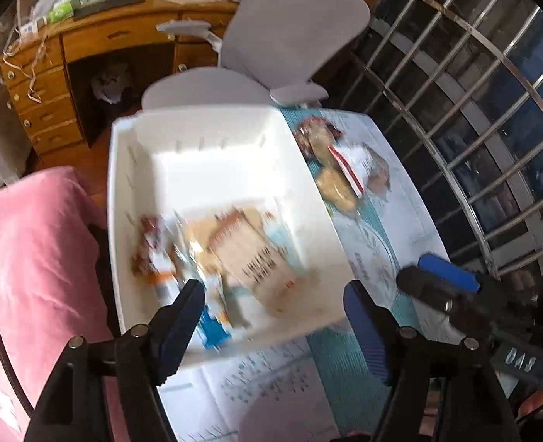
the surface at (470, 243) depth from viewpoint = 51.6cm
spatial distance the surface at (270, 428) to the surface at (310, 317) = 16.6cm
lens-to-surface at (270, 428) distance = 22.0cm
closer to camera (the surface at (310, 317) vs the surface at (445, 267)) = the surface at (445, 267)
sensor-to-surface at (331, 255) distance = 28.2cm
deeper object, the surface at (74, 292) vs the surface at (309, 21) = the surface at (309, 21)
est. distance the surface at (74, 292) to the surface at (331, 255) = 49.0cm
